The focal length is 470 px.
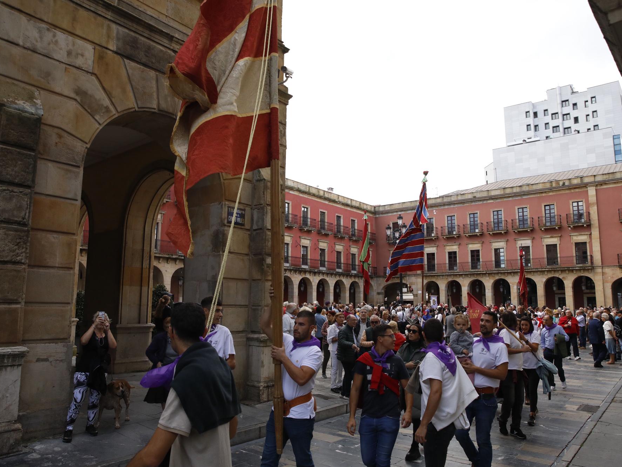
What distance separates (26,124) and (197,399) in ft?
13.9

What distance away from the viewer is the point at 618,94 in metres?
61.7

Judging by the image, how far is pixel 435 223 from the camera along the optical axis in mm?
43902

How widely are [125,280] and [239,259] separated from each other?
3.47 meters

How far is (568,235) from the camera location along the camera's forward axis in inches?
1465

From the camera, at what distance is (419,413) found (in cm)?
498

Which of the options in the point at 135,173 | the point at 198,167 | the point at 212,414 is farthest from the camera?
the point at 135,173

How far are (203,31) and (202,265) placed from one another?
3.69 m

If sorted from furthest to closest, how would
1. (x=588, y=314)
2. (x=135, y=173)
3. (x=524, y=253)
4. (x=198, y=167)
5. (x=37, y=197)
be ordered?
(x=524, y=253), (x=588, y=314), (x=135, y=173), (x=37, y=197), (x=198, y=167)

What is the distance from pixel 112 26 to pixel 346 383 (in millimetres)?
6494

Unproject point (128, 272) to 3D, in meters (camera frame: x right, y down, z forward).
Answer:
(-3.73, 0.79, 9.65)

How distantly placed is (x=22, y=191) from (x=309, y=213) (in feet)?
117

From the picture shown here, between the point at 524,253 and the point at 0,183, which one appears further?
the point at 524,253

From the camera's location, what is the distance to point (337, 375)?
8.96m

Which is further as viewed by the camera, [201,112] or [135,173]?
[135,173]

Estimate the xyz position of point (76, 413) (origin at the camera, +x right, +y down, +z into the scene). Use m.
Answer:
(-2.57, 1.97, 5.17)

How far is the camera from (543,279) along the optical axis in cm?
3727

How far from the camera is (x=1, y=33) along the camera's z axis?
5.09 m

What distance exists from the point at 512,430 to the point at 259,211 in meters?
4.80

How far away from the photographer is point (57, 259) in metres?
5.36

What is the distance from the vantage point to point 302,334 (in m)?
3.75

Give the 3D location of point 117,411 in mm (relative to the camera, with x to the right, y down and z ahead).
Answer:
(-2338, 2152, 5704)

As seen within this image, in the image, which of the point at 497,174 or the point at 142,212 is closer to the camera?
the point at 142,212
